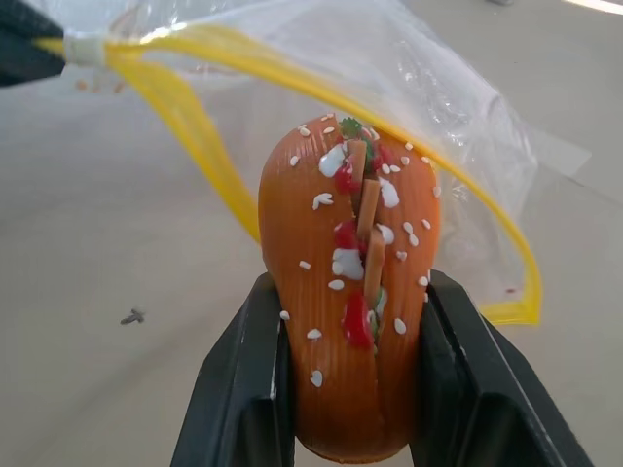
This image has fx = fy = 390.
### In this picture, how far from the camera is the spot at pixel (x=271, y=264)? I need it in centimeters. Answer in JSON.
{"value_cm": 7.2}

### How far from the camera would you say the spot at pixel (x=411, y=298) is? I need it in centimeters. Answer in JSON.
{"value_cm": 6.5}

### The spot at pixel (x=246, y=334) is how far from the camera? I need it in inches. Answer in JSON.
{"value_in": 2.5}

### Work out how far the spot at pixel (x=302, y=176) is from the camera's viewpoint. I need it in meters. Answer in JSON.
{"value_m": 0.071}

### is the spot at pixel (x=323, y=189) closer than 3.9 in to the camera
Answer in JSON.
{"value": true}

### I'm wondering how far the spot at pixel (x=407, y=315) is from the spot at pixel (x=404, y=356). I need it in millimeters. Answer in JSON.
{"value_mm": 7}

